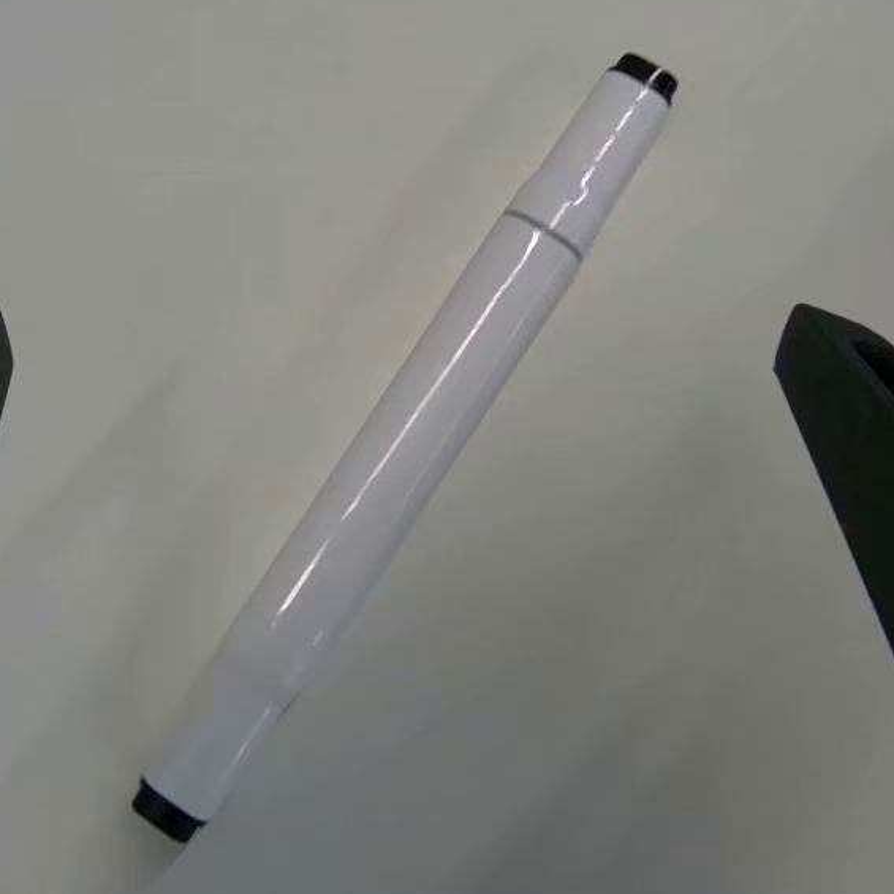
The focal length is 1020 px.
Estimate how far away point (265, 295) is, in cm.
19.0
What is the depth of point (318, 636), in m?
0.172
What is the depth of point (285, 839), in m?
0.175
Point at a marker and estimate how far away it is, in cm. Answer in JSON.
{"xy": [508, 290], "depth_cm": 17.6}
